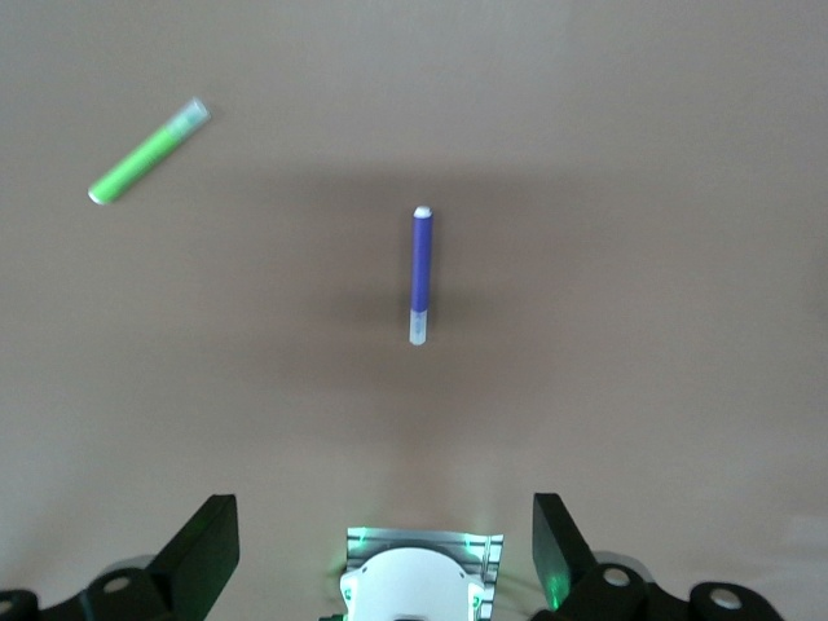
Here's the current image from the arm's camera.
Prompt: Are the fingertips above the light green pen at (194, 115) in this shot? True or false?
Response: false

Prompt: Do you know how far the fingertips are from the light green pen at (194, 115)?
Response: 36.4 centimeters

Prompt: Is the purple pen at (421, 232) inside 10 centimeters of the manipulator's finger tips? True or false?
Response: false

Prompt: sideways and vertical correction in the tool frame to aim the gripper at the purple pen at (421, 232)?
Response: right 1.2 centimeters and up 11.0 centimeters

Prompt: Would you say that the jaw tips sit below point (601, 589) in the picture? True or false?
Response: false

